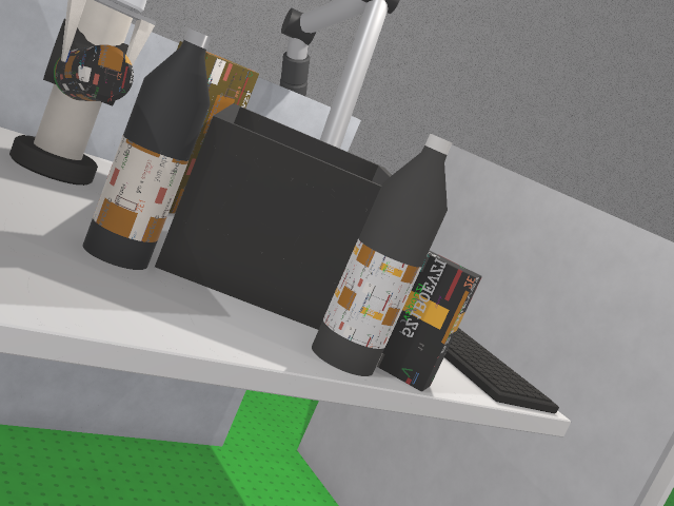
Operator: Calculate the distance from the keyboard at x=495, y=375 to the bottle at x=385, y=263.
(1) 0.18 metres
(2) 0.25 metres
(3) 0.13 metres
(4) 0.35 metres
Robot: 4
Operator: How much distance separates the camera from pixel x=417, y=303?
(1) 1.03 metres
(2) 1.75 metres
Robot: 1
Operator: Which is the more distant of the jar at x=95, y=74 and the keyboard at x=495, y=375?
(1) the jar
(2) the keyboard
Robot: 2
Operator: Depth order question: does pixel x=115, y=132 come after the bottle at x=385, y=263 going away from the camera?
(1) Yes
(2) No
Robot: 1
Operator: what depth is pixel x=142, y=66 at
(1) 3.46 metres
(2) 1.58 metres
Robot: 2
Operator: How much distance separates the camera from pixel x=2, y=140?
(1) 6.22 metres
(2) 2.30 metres
(3) 1.40 metres
(4) 3.79 metres
Robot: 3
Operator: What distance is pixel x=491, y=497 from the camera at?
(1) 0.89 metres
(2) 1.61 metres
Robot: 2
Operator: Is the gap between the camera and pixel x=628, y=366 smaller than 0.91 metres?
(1) Yes
(2) No
Robot: 2
